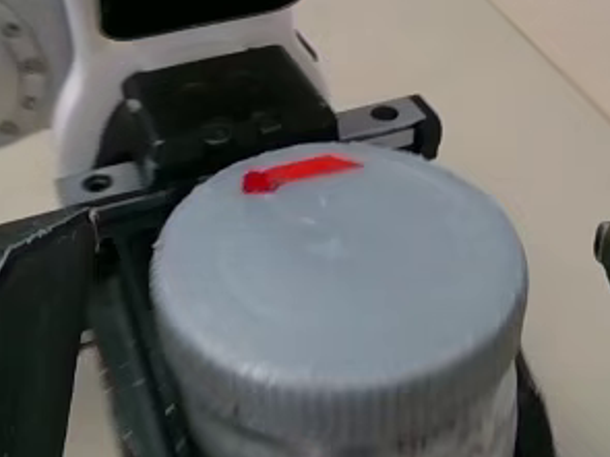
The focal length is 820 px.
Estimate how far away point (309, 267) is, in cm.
9.8
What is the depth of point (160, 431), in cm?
11.5
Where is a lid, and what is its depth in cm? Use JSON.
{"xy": [342, 284], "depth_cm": 9.5}
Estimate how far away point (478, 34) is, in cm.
51.4
